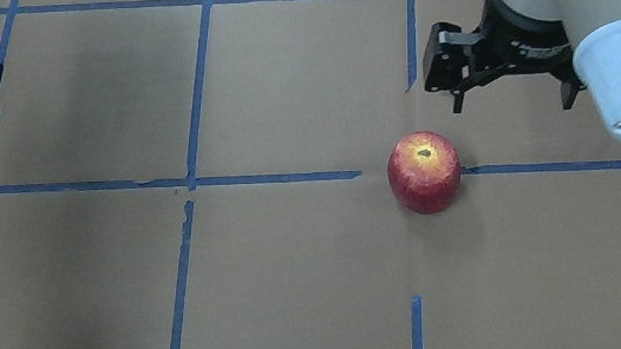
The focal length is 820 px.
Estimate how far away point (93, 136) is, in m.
0.921
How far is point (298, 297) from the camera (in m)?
0.832
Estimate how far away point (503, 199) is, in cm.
86.7
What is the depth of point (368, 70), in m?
0.937
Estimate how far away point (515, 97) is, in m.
0.911
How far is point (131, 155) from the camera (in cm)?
91.0
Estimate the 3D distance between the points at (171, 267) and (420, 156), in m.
0.283
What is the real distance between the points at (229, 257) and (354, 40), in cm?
29.1
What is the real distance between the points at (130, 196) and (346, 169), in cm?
23.6
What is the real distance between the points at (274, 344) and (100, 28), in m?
0.454
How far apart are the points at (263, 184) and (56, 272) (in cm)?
23.4
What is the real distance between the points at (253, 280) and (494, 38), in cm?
40.0
